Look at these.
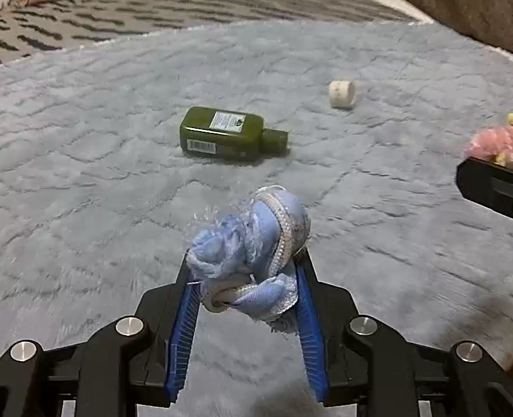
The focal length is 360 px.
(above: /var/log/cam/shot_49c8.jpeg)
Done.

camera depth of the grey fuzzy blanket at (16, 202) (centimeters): 29
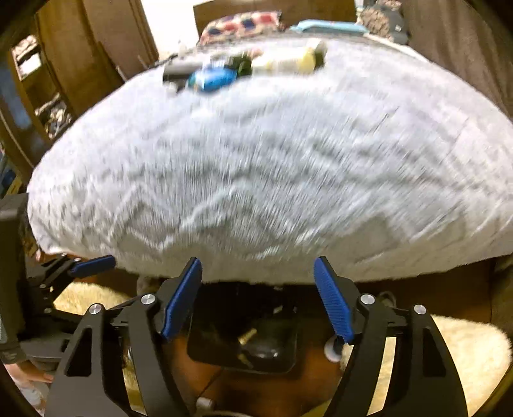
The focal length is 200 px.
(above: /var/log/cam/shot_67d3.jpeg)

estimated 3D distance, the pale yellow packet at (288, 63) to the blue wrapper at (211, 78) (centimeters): 9
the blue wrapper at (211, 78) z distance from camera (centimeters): 19
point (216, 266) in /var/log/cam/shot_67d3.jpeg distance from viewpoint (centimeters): 21
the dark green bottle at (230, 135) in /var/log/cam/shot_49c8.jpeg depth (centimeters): 34
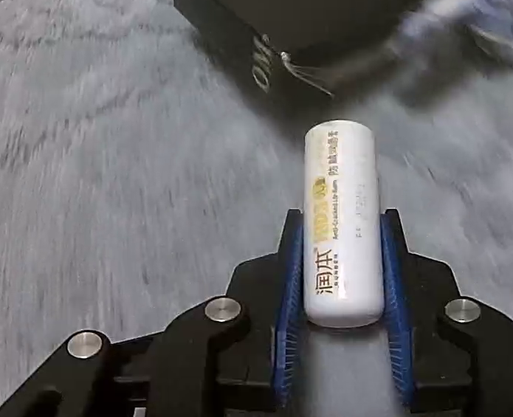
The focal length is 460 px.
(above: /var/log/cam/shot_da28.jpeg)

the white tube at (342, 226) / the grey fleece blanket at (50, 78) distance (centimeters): 13
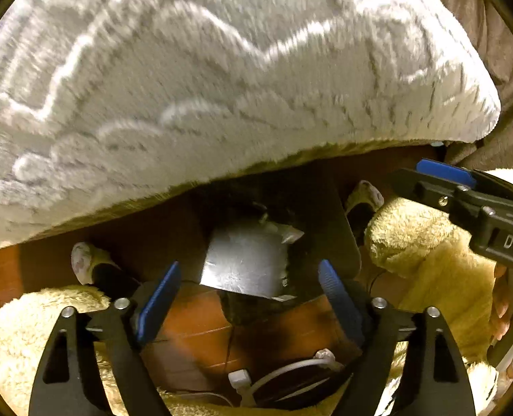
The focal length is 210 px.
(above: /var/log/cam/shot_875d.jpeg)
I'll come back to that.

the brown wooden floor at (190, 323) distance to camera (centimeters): 39
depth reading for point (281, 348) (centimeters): 40
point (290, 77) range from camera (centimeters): 8
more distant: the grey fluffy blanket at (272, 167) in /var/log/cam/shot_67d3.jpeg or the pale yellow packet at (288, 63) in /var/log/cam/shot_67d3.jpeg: pale yellow packet
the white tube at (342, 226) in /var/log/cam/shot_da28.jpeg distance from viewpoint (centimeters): 11
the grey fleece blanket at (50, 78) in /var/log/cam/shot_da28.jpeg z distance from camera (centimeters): 17
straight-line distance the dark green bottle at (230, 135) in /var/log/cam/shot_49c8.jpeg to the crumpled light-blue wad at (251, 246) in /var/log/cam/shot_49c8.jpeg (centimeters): 25
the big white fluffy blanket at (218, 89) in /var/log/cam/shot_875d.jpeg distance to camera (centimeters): 8
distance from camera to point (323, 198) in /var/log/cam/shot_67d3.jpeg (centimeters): 14
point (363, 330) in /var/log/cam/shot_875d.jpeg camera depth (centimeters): 6
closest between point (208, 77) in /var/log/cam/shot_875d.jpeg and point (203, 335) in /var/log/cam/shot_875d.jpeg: point (208, 77) in /var/log/cam/shot_875d.jpeg
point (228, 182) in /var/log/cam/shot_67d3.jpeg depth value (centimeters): 15
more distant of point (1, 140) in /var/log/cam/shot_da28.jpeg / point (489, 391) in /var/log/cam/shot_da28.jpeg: point (1, 140) in /var/log/cam/shot_da28.jpeg
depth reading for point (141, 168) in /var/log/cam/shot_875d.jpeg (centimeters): 10
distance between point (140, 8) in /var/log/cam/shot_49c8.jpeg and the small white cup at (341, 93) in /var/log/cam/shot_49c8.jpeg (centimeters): 79
